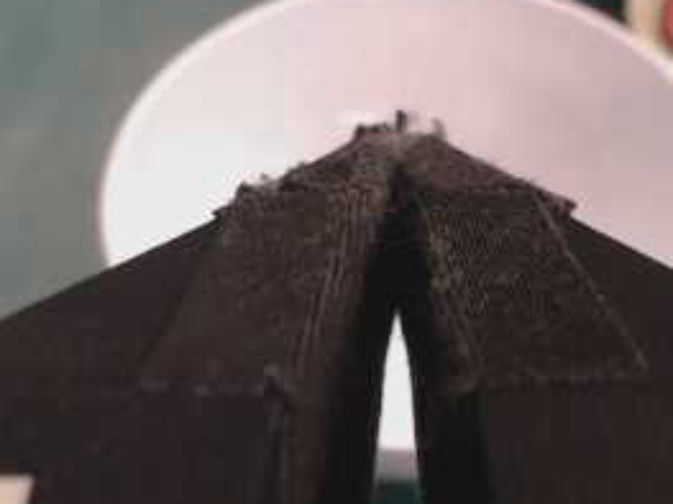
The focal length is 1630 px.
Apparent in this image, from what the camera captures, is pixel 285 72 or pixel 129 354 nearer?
pixel 129 354

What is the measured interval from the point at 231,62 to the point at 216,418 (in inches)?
13.94

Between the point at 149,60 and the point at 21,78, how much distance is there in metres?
0.037

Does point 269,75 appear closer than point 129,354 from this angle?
No

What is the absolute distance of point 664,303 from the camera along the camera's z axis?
0.076 m

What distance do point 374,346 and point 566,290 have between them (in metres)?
0.030

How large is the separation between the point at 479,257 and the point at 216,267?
0.044 ft

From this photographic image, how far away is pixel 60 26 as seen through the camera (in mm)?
485

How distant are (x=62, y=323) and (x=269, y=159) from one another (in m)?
0.351

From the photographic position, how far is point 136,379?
0.224 ft

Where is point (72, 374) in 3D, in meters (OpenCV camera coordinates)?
(-0.011, 0.005, 0.069)

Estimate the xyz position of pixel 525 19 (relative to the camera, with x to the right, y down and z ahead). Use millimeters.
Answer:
(49, -61, 421)

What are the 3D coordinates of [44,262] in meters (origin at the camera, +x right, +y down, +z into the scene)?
(-0.075, 0.003, 0.424)

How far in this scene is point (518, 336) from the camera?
0.234 ft

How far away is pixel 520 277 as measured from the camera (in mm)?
79

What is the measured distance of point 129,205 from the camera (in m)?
0.384

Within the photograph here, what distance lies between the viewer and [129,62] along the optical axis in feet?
1.556

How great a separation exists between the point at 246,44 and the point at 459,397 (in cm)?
35.5

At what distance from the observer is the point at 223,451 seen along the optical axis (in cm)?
6.2

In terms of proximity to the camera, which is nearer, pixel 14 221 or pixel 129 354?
pixel 129 354

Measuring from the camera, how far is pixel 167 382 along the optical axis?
0.068 metres
